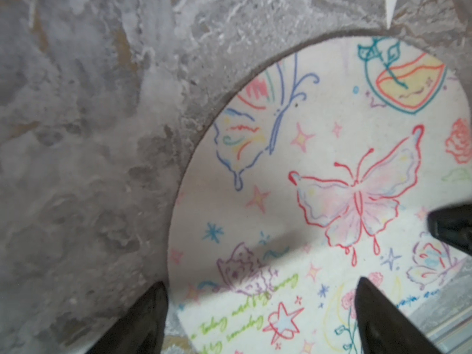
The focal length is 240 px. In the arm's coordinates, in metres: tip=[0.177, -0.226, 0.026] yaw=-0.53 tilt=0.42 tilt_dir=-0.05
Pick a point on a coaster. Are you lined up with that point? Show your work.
Coaster: at (329, 158)
Spot straight below the gripper: (254, 273)
Offset right in the picture ≈ 0.035 m
Offset up in the picture ≈ 0.046 m
Picture right, in the arm's axes = (cos(yaw), sin(yaw)) = (cos(-0.53), sin(-0.53)) = (0.863, -0.506)
Picture up, in the arm's axes = (-sin(yaw), cos(yaw)) = (0.506, 0.863)
Move = offset right · picture right + offset up · picture up = 0.035 · (0.863, -0.506) + 0.046 · (0.506, 0.863) = (0.053, 0.022) m
Goal = tip + move = (0.177, -0.226) + (0.053, 0.022) = (0.230, -0.204) m
Distance to move = √(0.053² + 0.022²) = 0.057 m
Lined up (within 0.02 m)? 0.057 ≥ 0.02, so no
